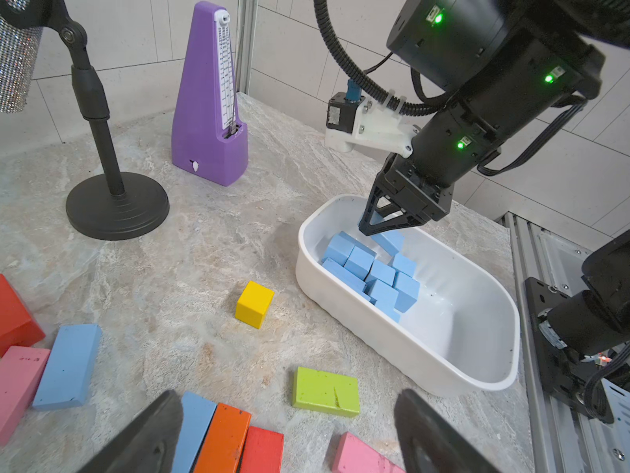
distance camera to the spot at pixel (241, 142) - 407 mm
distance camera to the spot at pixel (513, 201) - 587 mm
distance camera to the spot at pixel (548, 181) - 549 mm
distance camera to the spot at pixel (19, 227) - 260 mm
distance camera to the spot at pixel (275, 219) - 388 mm
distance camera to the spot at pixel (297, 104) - 667 mm
